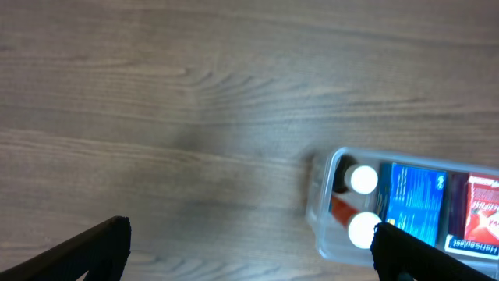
the small red box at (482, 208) depth estimate: 0.322 m
the small red box left/right from fingers: 0.297 m right
